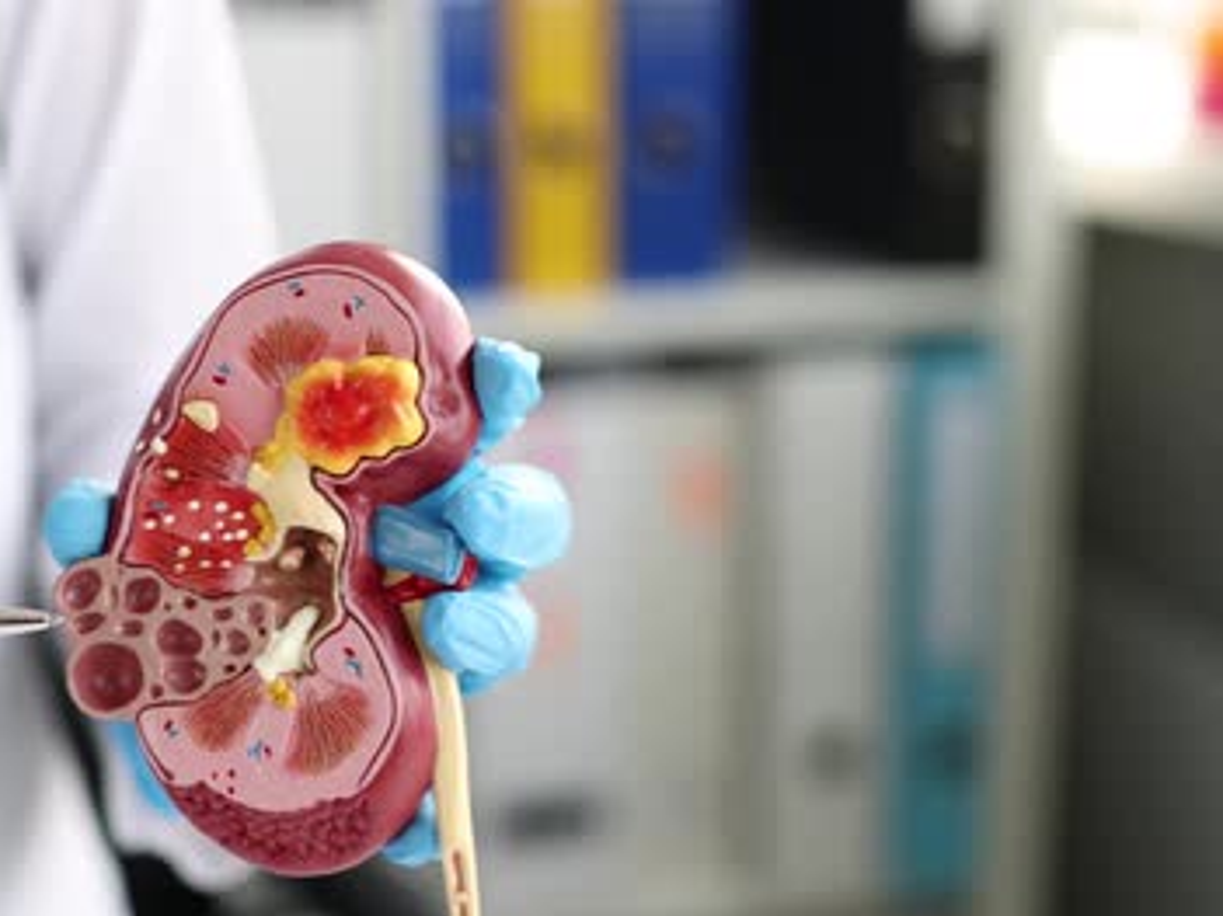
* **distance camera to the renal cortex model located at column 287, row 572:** 2.7ft
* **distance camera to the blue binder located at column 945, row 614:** 5.6ft
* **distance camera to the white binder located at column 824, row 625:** 5.5ft
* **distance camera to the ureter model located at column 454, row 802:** 2.6ft
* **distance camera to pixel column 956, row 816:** 5.7ft
